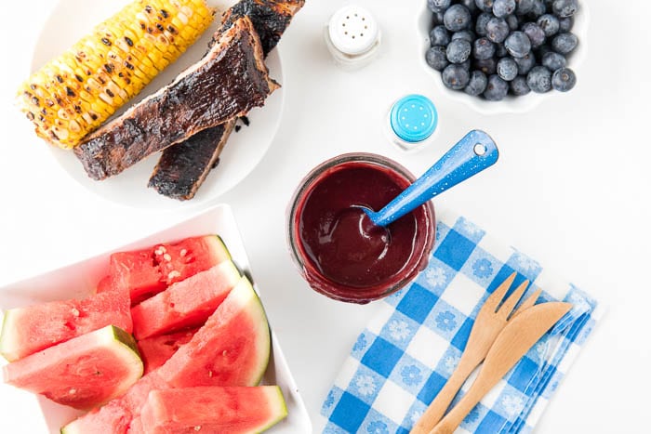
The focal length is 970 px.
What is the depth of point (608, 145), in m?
0.663
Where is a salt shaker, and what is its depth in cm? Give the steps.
Location: (352, 37)
Edge pixels: (350, 5), (355, 69)
Size in the image = √((355 - 350)² + (69 - 5)²) = 64 px
Real size ≈ 4.2 cm
Distance from the camera = focal length × real size / size in the image = 970 × 4.2 / 64 = 63.7 cm
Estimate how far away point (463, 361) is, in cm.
63.3
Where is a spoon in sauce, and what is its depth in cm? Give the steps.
Location: (441, 176)
Edge pixels: (373, 222), (492, 140)
Size in the image = √((492 - 373)² + (222 - 140)²) = 145 px
Real size ≈ 7.4 cm
Distance from the camera = focal length × real size / size in the image = 970 × 7.4 / 145 = 49.5 cm
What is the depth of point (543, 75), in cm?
61.6
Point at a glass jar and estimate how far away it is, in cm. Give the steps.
Location: (353, 248)
Edge pixels: (325, 161), (387, 295)
Size in the image = √((387 - 325)² + (295 - 161)²) = 148 px
Real size ≈ 8.7 cm
Distance from the camera = focal length × real size / size in the image = 970 × 8.7 / 148 = 57.0 cm
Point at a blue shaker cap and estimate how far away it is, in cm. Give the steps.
Location: (414, 118)
Edge pixels: (400, 138), (426, 97)
Size in the image = √((426 - 400)² + (138 - 97)²) = 49 px
Real size ≈ 3.2 cm
Distance from the camera = focal length × real size / size in the image = 970 × 3.2 / 49 = 63.3 cm
